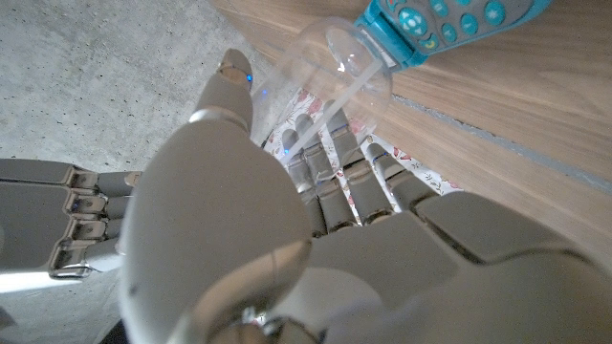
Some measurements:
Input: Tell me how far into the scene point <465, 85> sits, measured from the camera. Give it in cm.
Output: Approximately 17.5 cm.
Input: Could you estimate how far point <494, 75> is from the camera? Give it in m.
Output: Maybe 0.146 m.
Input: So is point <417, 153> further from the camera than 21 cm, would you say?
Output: yes
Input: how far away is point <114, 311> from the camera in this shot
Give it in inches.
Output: I'd say 41.2 in.
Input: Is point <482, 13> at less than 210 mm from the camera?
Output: yes
